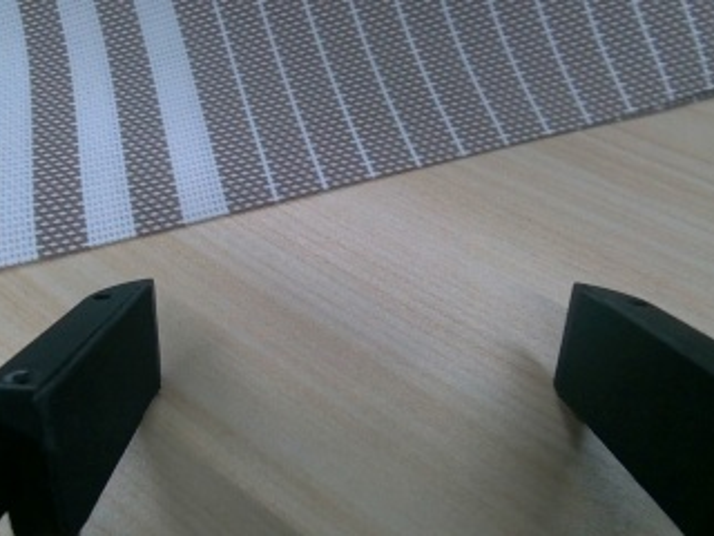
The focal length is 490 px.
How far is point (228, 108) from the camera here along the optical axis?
13.5 cm

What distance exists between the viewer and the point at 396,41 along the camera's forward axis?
15.4 cm

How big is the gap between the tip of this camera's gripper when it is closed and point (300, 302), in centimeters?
1.1

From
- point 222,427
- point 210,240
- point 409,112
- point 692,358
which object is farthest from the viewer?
point 409,112

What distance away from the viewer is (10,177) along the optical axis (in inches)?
4.65

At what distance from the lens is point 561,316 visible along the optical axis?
114mm

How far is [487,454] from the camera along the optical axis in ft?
0.32

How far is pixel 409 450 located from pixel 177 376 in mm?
50

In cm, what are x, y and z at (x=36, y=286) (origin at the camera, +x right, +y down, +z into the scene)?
(-7.4, 0.4, 10.5)

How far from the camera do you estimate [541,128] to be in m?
0.14

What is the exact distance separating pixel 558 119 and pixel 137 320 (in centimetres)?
12.5

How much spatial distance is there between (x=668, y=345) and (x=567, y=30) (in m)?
0.13

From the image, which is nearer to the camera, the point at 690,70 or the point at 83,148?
the point at 83,148

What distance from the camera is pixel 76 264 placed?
4.26 inches

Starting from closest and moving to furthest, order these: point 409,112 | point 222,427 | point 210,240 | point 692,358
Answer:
point 692,358
point 222,427
point 210,240
point 409,112

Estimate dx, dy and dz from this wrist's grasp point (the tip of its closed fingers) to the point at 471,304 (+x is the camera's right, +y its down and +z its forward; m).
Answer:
(0.028, 0.002, 0.000)

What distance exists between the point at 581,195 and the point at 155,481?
0.12 metres

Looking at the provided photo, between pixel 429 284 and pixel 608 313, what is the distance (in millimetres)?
42

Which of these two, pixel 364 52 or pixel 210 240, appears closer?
pixel 210 240

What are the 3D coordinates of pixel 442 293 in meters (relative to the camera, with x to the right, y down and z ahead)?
(0.019, 0.006, 0.113)

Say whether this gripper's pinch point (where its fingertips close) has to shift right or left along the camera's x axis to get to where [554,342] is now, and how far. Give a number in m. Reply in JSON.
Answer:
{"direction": "right", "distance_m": 0.045}

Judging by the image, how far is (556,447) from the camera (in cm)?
9.9

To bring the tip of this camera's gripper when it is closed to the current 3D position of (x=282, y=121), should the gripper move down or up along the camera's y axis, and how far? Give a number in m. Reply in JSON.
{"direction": "up", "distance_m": 0.047}

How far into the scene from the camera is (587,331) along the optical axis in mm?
84

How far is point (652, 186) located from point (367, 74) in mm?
83

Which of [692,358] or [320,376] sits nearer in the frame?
[692,358]

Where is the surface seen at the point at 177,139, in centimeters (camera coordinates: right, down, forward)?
(-4.9, -3.5, 12.9)
